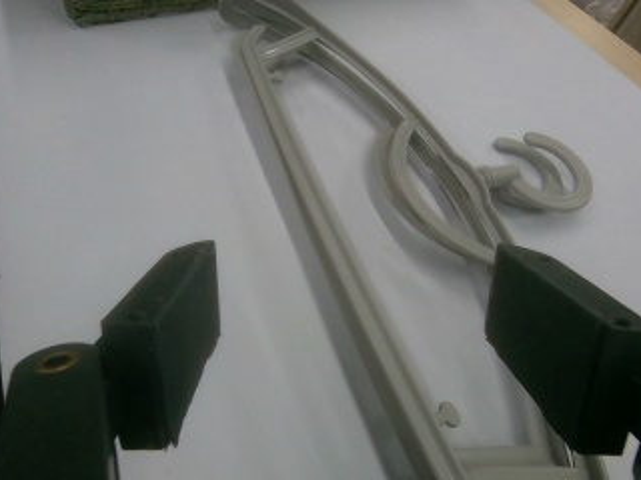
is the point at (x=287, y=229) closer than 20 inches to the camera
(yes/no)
Yes.
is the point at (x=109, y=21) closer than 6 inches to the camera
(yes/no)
No.
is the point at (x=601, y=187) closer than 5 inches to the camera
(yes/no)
No.
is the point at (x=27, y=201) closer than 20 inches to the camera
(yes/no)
Yes.
